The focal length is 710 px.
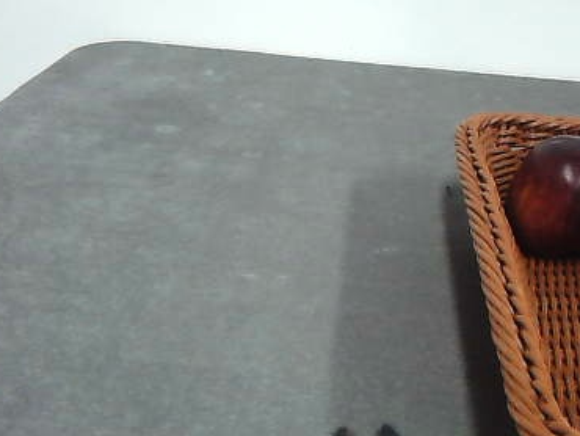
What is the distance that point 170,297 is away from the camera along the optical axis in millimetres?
356

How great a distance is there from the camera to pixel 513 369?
0.732ft

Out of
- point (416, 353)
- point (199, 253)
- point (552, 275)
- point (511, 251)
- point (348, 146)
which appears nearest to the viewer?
point (511, 251)

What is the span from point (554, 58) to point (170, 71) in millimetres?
369

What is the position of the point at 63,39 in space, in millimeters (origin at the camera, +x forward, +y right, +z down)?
(738, -217, -171)

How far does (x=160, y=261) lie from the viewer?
385 mm

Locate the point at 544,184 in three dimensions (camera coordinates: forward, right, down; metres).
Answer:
(0.358, 0.131, -0.018)

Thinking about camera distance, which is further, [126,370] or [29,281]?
[29,281]

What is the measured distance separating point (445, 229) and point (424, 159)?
106 millimetres

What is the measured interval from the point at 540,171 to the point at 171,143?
10.62 inches

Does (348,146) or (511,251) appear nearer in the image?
(511,251)

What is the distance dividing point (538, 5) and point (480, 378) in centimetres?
48.5

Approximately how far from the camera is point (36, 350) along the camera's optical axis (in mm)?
319

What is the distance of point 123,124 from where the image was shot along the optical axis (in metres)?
0.55

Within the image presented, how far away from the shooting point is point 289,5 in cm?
70.1

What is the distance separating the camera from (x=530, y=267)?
371 millimetres

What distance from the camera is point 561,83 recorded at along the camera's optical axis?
27.29 inches
